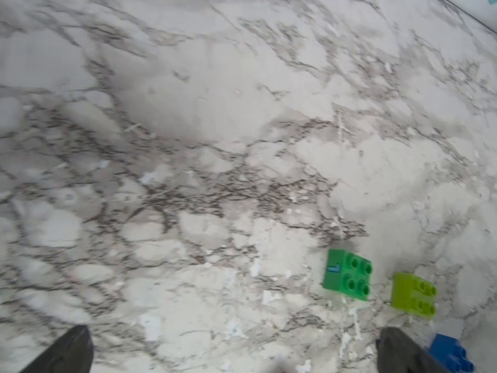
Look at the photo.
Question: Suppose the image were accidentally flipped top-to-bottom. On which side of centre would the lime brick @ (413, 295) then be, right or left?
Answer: right

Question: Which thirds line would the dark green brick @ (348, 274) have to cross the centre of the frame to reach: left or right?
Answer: left

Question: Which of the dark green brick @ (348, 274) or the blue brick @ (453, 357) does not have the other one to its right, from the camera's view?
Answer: the blue brick

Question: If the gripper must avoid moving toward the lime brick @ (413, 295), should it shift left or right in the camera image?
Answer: left

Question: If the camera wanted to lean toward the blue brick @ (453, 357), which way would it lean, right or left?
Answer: right

